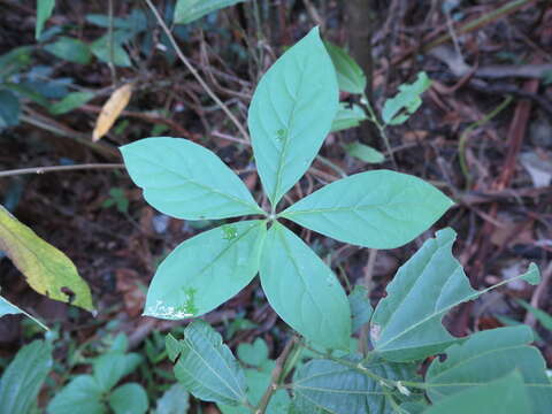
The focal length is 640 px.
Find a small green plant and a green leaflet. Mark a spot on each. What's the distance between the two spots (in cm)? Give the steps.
Small green plant: pixel (280, 167), depth ≈ 30.2 cm
Green leaflet: pixel (292, 113), depth ≈ 29.9 cm
Difference in the image plane ≈ 2.6 cm
Depth difference = 30.2 - 29.9 = 0.3 cm
Distance = √(difference in the image plane² + depth difference²) = √(2.6² + 0.3²) = 2.6 cm
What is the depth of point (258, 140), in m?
0.299
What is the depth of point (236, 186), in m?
0.301
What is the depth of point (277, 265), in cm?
28.3
